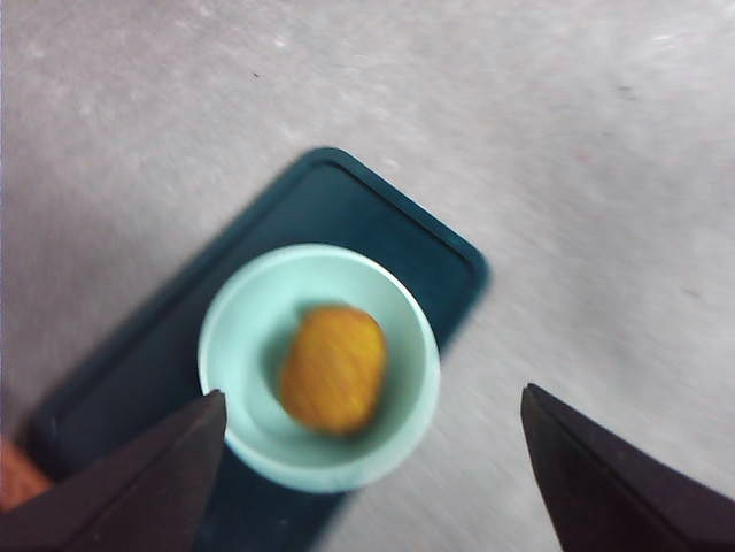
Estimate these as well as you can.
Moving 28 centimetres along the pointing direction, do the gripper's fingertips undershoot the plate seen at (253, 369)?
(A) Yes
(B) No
(B)
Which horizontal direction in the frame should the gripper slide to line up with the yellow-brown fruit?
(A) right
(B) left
(B)
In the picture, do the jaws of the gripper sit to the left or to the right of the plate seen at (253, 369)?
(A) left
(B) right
(B)
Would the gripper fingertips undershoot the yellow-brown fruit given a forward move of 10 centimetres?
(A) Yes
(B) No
(A)
